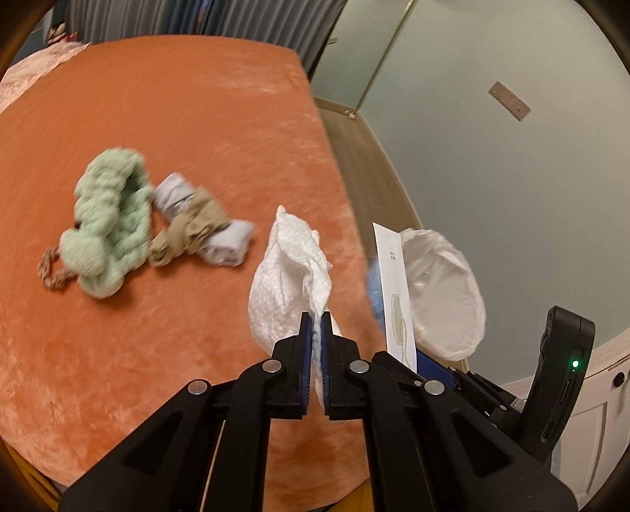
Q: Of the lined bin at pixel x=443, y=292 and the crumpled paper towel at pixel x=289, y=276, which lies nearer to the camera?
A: The crumpled paper towel is closer.
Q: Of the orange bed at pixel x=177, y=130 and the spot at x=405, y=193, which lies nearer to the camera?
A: The orange bed at pixel x=177, y=130 is closer.
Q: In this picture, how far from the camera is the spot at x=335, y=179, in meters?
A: Close to 0.475 m.
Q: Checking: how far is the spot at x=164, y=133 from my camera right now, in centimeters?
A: About 36.3 cm.
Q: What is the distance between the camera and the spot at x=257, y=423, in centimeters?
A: About 5.1 cm from the camera.
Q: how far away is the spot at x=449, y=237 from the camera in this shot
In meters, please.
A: It's 1.102 m away.
